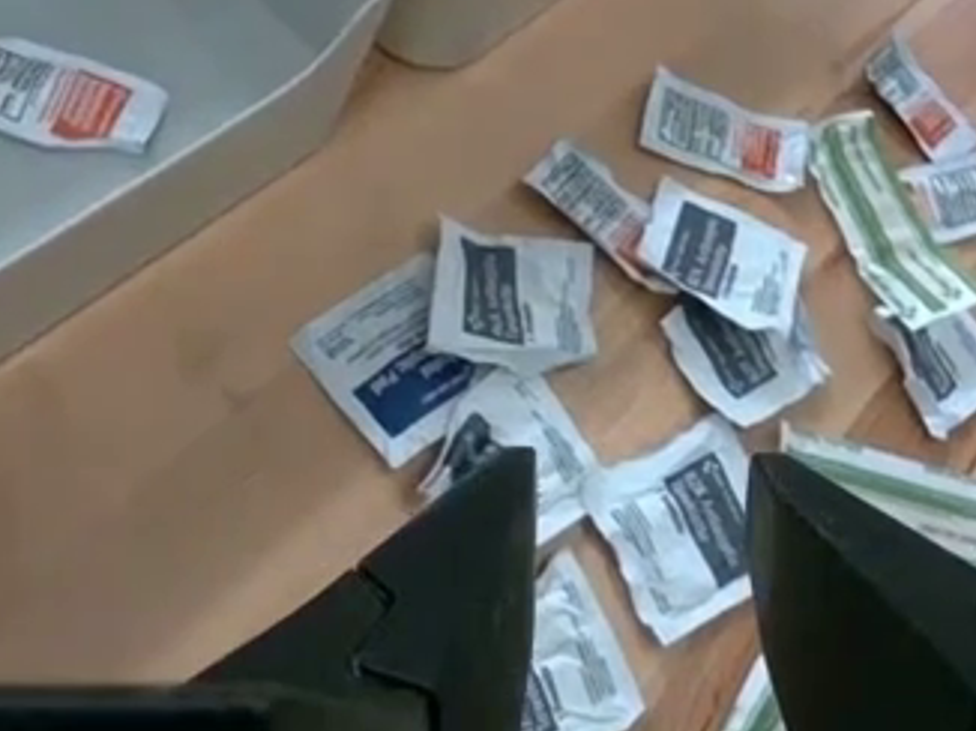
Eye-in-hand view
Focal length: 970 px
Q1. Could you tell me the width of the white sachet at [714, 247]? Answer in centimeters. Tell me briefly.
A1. In reality, the white sachet at [714, 247] is 6 cm wide.

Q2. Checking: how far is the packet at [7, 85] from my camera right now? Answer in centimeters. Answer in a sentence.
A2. Measured from the camera, the packet at [7, 85] is 27 cm away.

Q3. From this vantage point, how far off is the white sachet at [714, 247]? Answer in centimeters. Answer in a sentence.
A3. The camera's distance to the white sachet at [714, 247] comes out to 32 cm.

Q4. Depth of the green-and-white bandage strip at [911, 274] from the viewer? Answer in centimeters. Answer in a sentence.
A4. The picture puts the green-and-white bandage strip at [911, 274] at a depth of 35 cm.

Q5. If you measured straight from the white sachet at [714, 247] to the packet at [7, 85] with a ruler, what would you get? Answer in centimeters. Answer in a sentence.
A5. distance from the white sachet at [714, 247] to the packet at [7, 85] is roughly 22 cm

